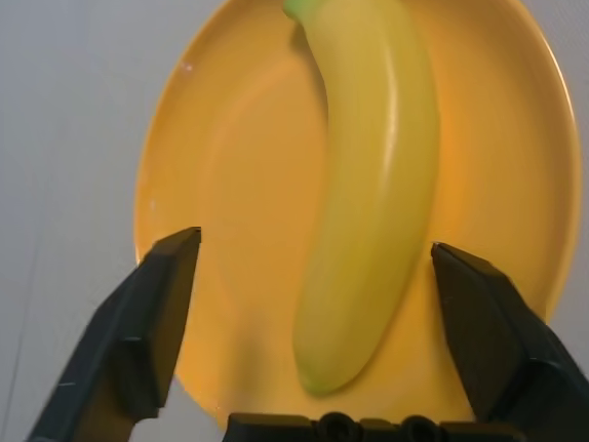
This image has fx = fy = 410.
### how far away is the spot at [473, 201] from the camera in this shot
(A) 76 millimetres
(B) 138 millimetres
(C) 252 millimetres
(B)

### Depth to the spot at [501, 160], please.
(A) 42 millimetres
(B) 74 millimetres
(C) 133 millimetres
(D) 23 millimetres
(C)

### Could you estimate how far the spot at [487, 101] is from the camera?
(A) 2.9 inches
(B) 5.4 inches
(B)

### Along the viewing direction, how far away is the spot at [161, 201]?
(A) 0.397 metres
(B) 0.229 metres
(B)

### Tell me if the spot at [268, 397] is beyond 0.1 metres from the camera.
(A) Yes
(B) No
(A)

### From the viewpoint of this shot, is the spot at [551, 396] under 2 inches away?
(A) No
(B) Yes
(A)

